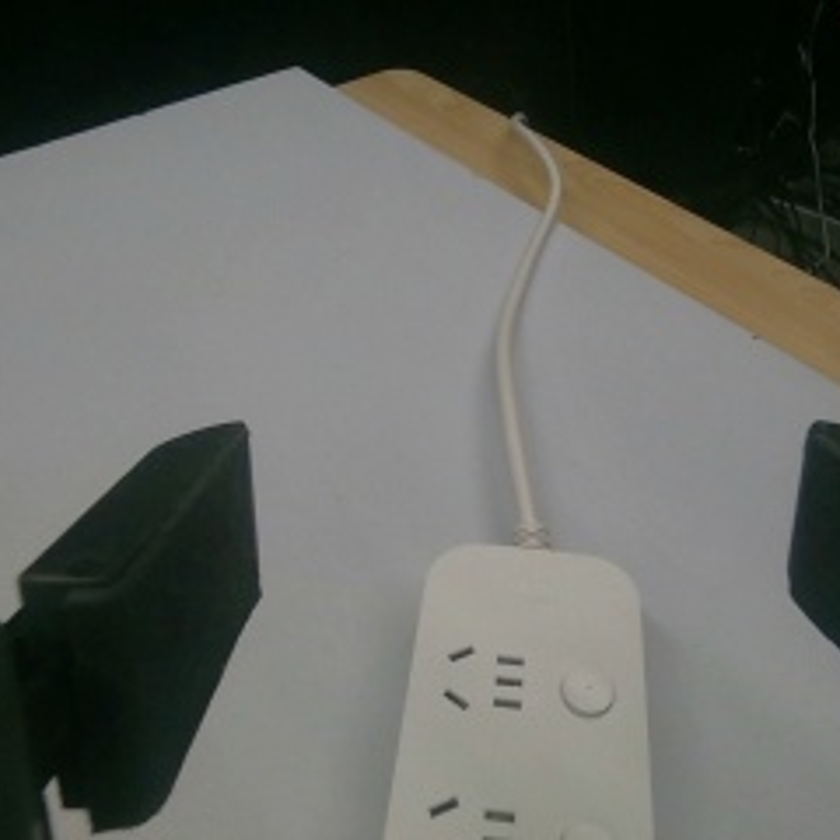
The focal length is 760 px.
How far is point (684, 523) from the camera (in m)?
0.288
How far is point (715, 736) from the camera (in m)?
0.235
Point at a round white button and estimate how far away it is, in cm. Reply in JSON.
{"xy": [586, 687], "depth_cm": 20.8}
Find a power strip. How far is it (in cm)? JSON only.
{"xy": [523, 747], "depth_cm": 19.8}
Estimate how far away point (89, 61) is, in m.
0.509
